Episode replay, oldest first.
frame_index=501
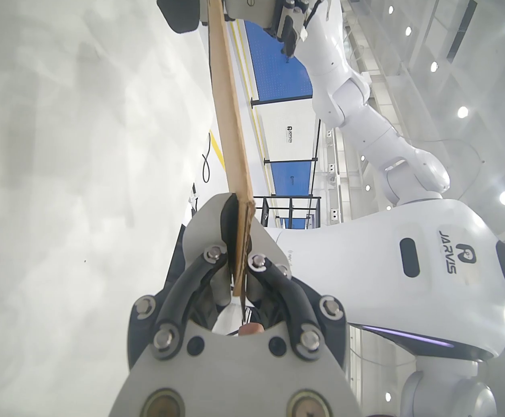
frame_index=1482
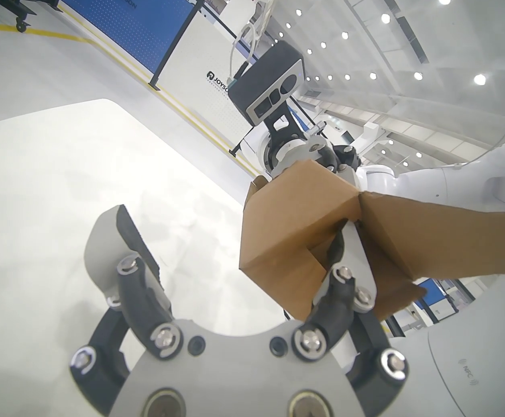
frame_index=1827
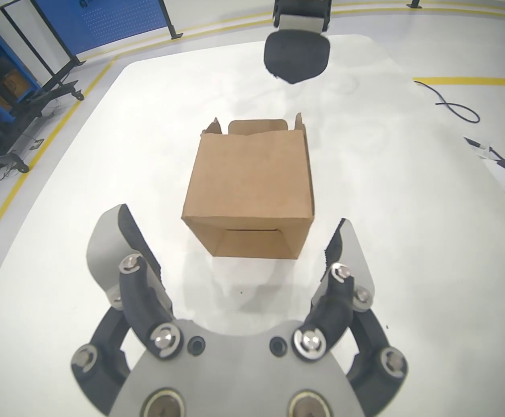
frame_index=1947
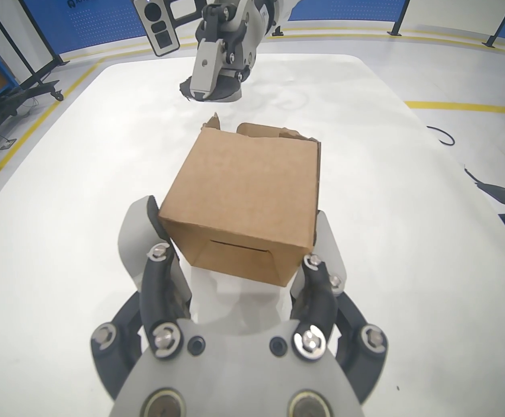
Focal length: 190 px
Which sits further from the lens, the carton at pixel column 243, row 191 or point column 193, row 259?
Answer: Point column 193, row 259.
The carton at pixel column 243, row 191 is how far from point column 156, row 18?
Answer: About 0.242 metres.
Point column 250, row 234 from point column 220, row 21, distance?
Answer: About 0.191 metres.
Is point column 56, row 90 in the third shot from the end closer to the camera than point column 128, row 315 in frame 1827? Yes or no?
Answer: No.
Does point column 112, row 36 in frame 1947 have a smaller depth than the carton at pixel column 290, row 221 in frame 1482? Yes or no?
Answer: No.
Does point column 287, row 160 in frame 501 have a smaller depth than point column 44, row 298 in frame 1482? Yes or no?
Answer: No.
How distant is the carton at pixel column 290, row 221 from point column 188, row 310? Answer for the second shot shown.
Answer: About 0.231 metres.
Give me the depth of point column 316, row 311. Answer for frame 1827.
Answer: About 0.072 metres.
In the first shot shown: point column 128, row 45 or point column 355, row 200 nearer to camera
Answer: Point column 128, row 45.
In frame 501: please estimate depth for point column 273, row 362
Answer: About 0.053 metres.
